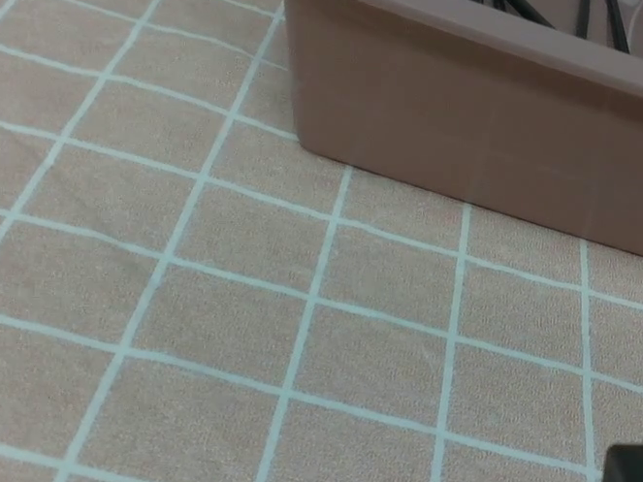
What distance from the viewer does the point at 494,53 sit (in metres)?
0.261

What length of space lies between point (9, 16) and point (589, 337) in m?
0.247

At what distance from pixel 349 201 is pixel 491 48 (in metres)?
0.085

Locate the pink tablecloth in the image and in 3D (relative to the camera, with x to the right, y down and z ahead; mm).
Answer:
(67,320), at (-72, 23, 257)

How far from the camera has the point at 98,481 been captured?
22.4 cm

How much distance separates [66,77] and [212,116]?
0.175ft

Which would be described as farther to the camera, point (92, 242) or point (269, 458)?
point (92, 242)

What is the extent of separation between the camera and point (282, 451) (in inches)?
9.51

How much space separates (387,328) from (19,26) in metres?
0.184

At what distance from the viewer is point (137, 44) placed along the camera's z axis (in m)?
0.357

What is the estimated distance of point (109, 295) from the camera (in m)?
0.267

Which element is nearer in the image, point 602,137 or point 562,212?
point 602,137

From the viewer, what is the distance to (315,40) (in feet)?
0.916

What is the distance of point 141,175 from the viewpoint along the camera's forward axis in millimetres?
307

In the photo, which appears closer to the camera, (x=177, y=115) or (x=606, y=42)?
(x=177, y=115)

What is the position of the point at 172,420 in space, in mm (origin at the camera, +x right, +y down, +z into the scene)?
(-41, 49, 241)

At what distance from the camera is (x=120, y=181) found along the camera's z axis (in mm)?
302

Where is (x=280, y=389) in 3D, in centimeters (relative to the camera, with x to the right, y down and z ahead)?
(-1.2, 4.3, 25.6)
